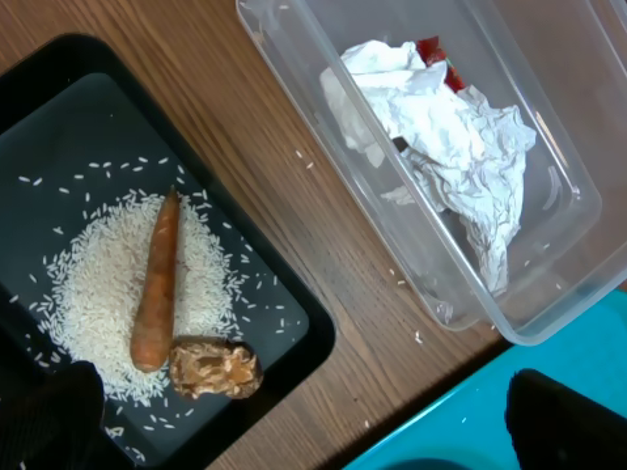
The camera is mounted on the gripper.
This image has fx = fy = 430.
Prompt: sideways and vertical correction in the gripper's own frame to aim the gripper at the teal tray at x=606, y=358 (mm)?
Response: 277 to the right, 200 down

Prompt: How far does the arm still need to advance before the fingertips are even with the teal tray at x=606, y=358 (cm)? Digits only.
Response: 22.9

